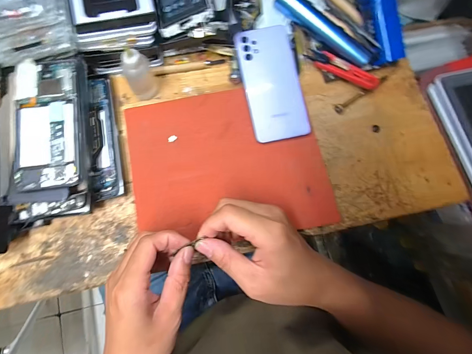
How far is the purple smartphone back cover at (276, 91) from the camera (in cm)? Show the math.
Edge pixels: (259, 28), (284, 139)
Physical size ≈ 15.4 cm
Apparent size = √((284 - 259)² + (139 - 28)²) = 114 px
Focal length ≈ 260 px
Depth = focal length × physical size / apparent size = 260 × 15.4 / 114 = 35.1 cm
